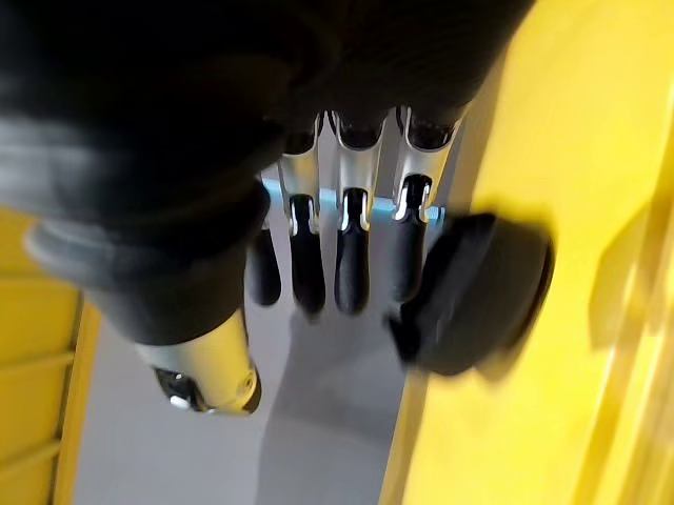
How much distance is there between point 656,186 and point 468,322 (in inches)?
5.93

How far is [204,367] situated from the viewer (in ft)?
0.249

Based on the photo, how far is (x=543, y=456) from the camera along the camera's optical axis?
24.2cm

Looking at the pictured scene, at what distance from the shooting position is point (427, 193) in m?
0.127

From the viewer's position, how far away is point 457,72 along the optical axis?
62 mm

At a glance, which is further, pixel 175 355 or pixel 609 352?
pixel 609 352

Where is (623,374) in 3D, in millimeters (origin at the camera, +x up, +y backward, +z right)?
(-67, -192, 181)

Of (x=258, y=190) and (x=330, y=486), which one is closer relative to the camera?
(x=258, y=190)

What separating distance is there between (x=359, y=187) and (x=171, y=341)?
0.101m

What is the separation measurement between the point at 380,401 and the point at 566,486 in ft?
2.284

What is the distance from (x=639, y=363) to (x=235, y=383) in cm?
23.0

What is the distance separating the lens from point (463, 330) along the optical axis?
272mm

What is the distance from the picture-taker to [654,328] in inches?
7.06

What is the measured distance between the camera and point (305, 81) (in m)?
0.058

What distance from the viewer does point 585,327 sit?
22.9 centimetres

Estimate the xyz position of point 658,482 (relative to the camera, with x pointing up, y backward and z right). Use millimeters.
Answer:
(-122, -170, 185)

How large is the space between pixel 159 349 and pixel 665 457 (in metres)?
0.261

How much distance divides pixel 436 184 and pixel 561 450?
0.230 metres

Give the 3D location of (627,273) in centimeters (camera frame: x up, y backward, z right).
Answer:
(-0.5, -20.4, 19.3)

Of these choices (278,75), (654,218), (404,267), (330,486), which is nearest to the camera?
(278,75)

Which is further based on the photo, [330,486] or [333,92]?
[330,486]

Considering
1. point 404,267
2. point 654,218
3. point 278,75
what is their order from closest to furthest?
point 278,75 < point 404,267 < point 654,218

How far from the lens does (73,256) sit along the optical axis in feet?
0.165
